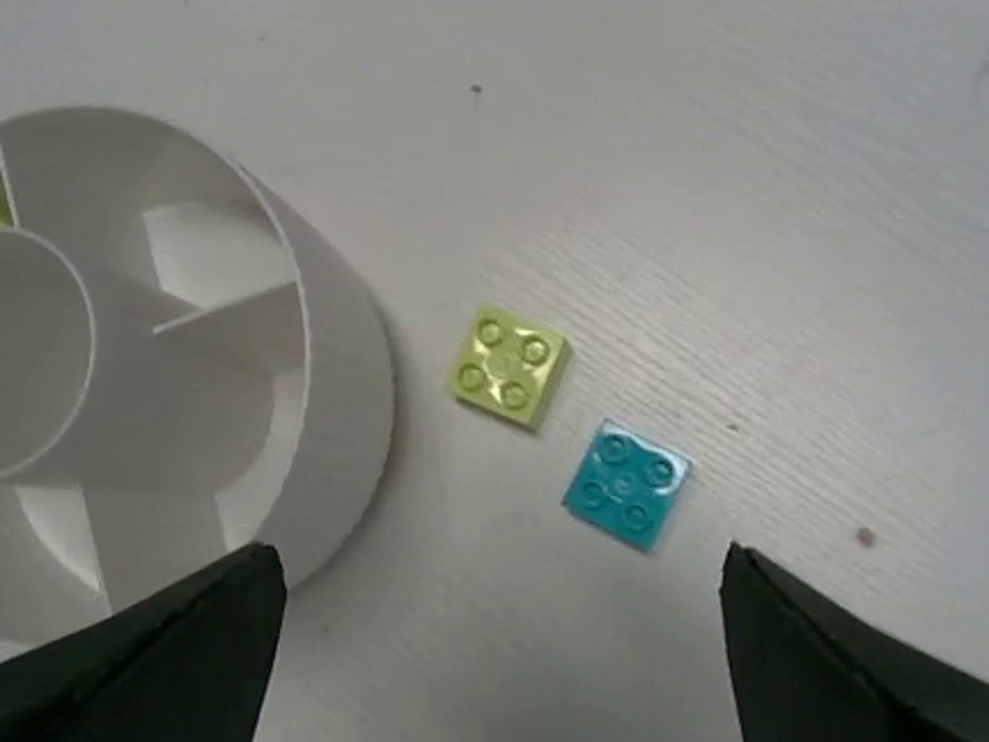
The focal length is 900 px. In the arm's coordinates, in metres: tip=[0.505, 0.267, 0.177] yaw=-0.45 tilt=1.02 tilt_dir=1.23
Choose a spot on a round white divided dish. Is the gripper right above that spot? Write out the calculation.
Round white divided dish: at (104, 389)
Going straight down, the gripper lands at: (598, 572)
Offset right in the picture ≈ -0.109 m
Offset up in the picture ≈ 0.043 m
Picture right, in the arm's axes = (cos(yaw), sin(yaw)) = (cos(-0.45), sin(-0.45)) = (0.900, -0.435)
Picture up, in the arm's axes = (-sin(yaw), cos(yaw)) = (0.435, 0.900)
Move = offset right × picture right + offset up × picture up = -0.109 × (0.900, -0.435) + 0.043 × (0.435, 0.900) = (-0.079, 0.086) m
New position = tip + move = (0.505, 0.267) + (-0.079, 0.086) = (0.426, 0.353) m
Distance to move = √((-0.079)² + 0.086²) = 0.117 m
Lined up (within 0.02 m)? 0.117 ≥ 0.02, so no
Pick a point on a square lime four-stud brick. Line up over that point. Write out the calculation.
Square lime four-stud brick: at (510, 359)
Going straight down, the gripper lands at: (598, 572)
Offset right in the picture ≈ -0.028 m
Offset up in the picture ≈ 0.071 m
Picture right, in the arm's axes = (cos(yaw), sin(yaw)) = (cos(-0.45), sin(-0.45)) = (0.900, -0.435)
Picture up, in the arm's axes = (-sin(yaw), cos(yaw)) = (0.435, 0.900)
Move = offset right × picture right + offset up × picture up = -0.028 × (0.900, -0.435) + 0.071 × (0.435, 0.900) = (0.006, 0.076) m
New position = tip + move = (0.505, 0.267) + (0.006, 0.076) = (0.511, 0.343) m
Distance to move = √(0.006² + 0.076²) = 0.076 m
Lined up before the move (within 0.02 m)? 0.076 ≥ 0.02, so no
